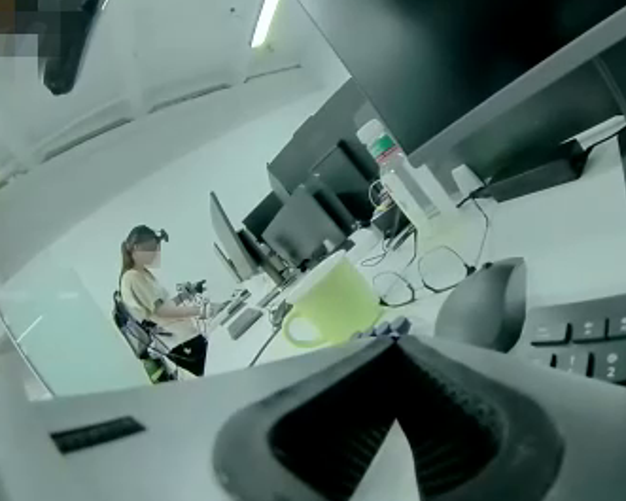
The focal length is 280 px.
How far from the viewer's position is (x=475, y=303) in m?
0.179

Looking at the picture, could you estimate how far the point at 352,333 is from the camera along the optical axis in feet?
1.085

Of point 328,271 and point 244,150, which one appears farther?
point 244,150

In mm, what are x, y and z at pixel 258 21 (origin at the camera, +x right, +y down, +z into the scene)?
(-692, -2194, 2361)

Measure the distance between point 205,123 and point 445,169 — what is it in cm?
383.5

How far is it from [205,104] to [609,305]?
14.242ft

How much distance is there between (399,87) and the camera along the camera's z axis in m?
0.219

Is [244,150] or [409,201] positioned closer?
[409,201]

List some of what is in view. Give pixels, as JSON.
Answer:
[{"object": "person", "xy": [152, 288]}]

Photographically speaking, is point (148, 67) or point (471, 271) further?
point (148, 67)

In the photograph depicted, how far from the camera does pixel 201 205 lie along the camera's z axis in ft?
11.073

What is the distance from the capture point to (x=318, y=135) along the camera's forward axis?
3.240 ft

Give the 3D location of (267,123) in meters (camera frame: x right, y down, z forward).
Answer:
(-0.696, -1.714, 3.813)

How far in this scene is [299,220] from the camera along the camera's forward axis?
1.066 metres

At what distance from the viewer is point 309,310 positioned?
335mm

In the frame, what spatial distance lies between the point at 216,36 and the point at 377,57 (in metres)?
3.834

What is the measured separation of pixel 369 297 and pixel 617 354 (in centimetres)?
27.6

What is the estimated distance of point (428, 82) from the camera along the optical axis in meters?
0.194
